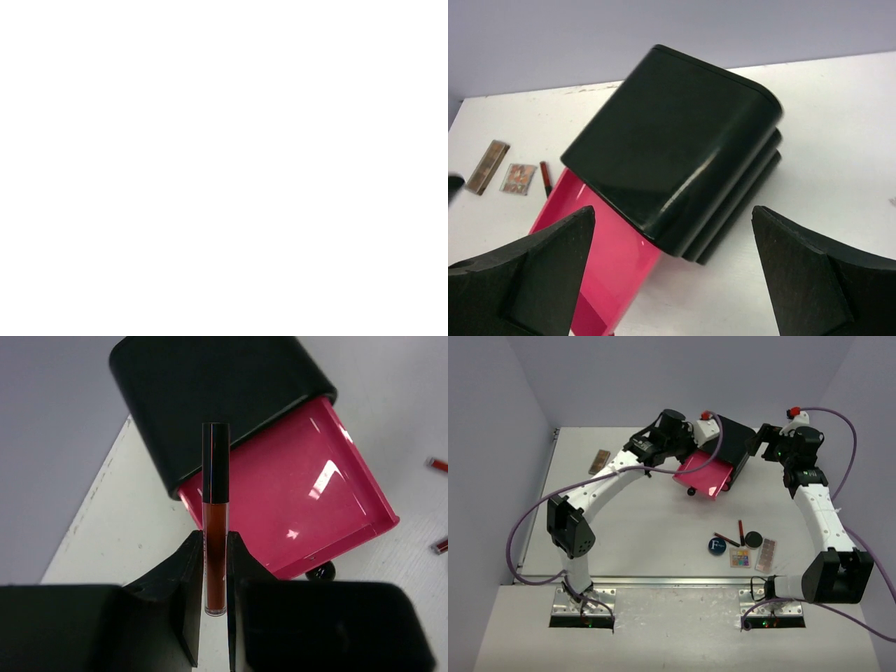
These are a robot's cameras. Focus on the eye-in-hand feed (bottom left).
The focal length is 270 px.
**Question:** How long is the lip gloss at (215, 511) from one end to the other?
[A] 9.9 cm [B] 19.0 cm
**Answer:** [A] 9.9 cm

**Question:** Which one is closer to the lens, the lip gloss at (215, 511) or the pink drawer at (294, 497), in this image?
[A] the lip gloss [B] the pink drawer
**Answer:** [A] the lip gloss

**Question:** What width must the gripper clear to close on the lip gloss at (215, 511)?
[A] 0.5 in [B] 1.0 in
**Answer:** [A] 0.5 in

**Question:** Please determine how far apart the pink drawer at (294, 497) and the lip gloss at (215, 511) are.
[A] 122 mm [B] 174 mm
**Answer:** [B] 174 mm

